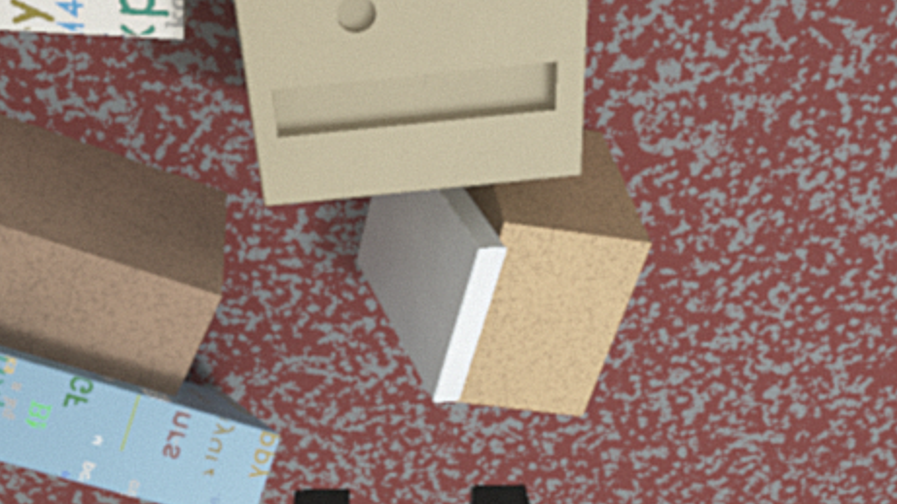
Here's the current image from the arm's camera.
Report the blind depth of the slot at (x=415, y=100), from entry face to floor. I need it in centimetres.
approx. 0.5 centimeters
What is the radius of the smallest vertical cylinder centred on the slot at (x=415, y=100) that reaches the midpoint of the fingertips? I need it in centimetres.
approx. 6.7 centimeters
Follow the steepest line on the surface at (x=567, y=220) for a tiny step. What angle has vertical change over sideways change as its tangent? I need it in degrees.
approx. 90 deg
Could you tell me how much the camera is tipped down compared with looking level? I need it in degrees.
approx. 56 deg
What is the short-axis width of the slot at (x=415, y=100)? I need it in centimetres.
approx. 1.5 centimeters
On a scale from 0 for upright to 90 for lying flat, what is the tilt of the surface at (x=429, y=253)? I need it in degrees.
approx. 16 deg
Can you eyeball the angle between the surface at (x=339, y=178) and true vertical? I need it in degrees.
approx. 90 deg
